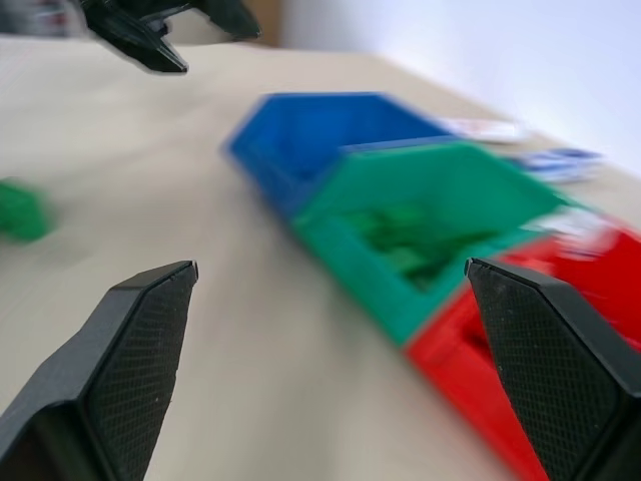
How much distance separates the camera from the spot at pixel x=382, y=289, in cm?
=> Around 23.7 centimeters.
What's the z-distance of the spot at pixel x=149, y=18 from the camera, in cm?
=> The spot at pixel x=149, y=18 sits about 25.5 centimeters away.
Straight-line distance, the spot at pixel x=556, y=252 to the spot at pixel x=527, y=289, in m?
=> Looks like 0.196 meters.
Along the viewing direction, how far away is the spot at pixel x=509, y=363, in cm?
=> The spot at pixel x=509, y=363 sits about 8.2 centimeters away.
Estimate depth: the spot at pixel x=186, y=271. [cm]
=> It's roughly 9.4 centimeters from the lens.
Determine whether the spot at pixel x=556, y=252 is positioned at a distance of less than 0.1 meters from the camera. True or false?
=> False
